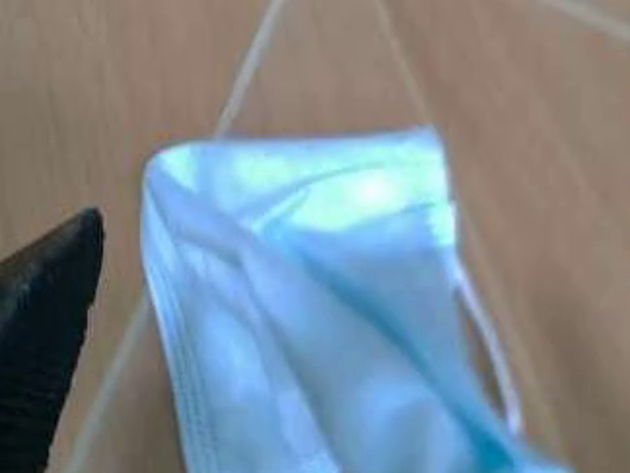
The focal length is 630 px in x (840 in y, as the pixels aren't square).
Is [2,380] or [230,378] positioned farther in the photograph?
[230,378]

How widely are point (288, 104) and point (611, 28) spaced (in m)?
0.13

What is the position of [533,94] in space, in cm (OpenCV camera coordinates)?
(8.3, -4.0, 23.9)

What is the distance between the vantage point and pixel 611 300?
0.21m

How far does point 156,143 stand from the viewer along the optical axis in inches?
8.79

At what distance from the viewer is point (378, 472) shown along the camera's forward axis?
0.625 feet

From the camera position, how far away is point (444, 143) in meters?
0.23

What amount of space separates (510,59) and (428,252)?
7.5cm

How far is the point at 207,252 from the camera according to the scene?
0.668 ft

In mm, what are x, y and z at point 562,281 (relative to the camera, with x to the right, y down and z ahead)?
(84, 11, 215)

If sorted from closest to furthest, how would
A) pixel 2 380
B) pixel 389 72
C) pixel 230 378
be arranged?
pixel 2 380 < pixel 230 378 < pixel 389 72

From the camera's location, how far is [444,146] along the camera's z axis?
22.9 centimetres

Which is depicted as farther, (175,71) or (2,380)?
(175,71)

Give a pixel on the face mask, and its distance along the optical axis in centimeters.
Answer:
(343,343), 19.6 centimeters

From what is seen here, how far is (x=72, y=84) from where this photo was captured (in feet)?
0.75

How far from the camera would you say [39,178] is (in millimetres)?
217

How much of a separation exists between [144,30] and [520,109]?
0.14 m

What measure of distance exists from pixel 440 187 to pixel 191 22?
106 mm
